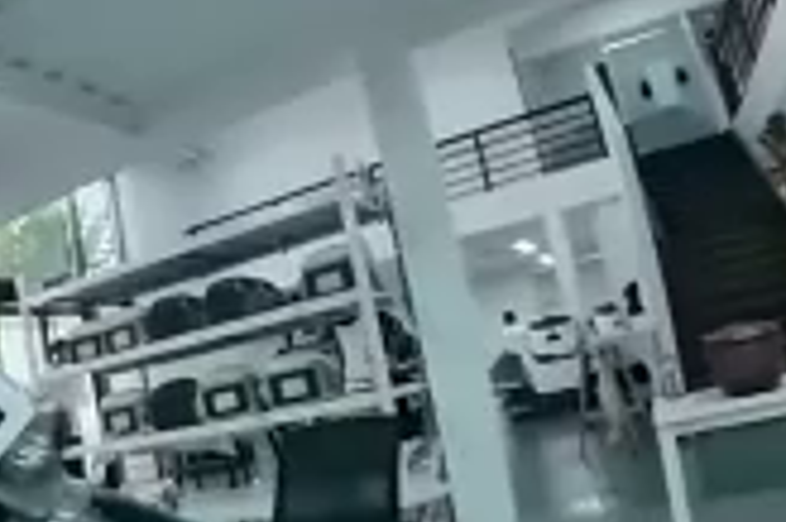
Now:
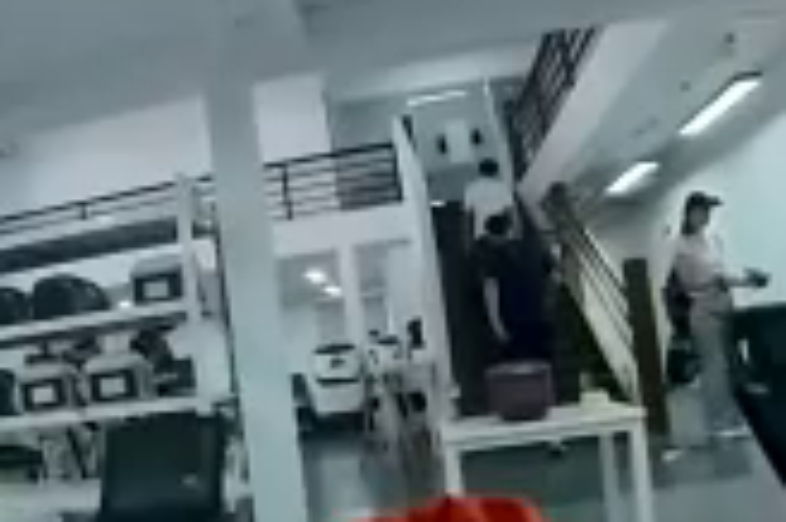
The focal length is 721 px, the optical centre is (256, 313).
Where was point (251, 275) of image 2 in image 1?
[431, 257]
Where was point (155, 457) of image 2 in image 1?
[333, 462]
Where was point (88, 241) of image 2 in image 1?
[259, 239]
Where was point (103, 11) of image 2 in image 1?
[238, 0]
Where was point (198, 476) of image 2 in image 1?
[378, 481]
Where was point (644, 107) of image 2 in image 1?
out of view
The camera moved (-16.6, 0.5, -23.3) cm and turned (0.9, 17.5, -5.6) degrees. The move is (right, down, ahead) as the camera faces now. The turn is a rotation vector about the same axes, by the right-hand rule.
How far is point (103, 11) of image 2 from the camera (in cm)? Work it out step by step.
Match in image 1: (238, 0)
Lens distortion: too large to triangulate
Depth by eye ≈ 330.4 cm
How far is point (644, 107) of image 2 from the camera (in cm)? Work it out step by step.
Match in image 1: out of view, so can't triangulate
Depth by eye ≈ 472.9 cm
